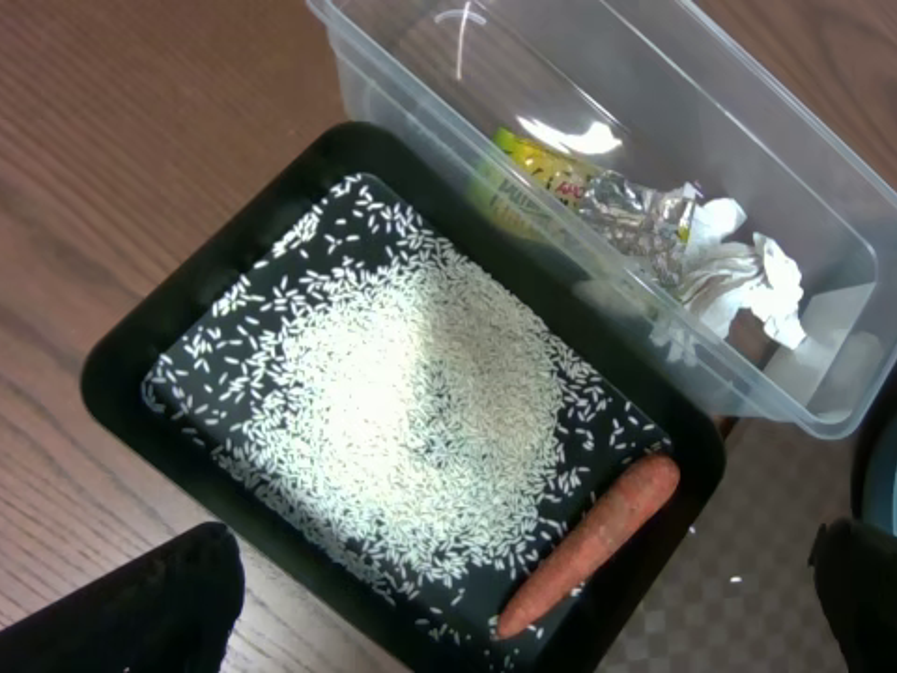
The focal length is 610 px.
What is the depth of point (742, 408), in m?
0.324
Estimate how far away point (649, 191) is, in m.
0.338
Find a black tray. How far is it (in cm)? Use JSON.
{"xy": [355, 148], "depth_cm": 32.0}
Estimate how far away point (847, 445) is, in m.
0.389
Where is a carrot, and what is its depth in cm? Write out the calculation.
Position in the image: (638, 496)
Edge pixels: (497, 635), (671, 461)
Size in pixels = √((671 - 497)² + (635 - 461)²) = 246 px
True size ≈ 12.8 cm
Distance from the camera = focal length · true size / size in pixels = 610 · 12.8 / 246 = 31.7 cm
